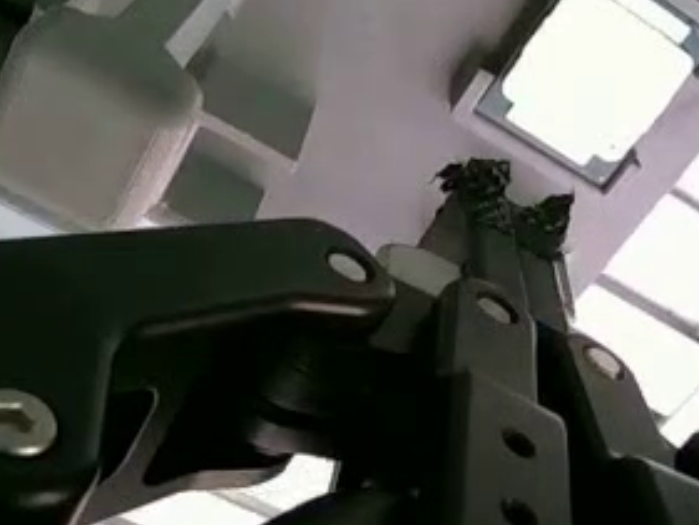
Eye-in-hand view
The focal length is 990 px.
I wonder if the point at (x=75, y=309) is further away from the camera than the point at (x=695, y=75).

nope

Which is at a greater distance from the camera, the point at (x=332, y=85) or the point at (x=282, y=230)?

point at (x=332, y=85)

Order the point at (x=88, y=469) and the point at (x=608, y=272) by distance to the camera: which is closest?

point at (x=88, y=469)

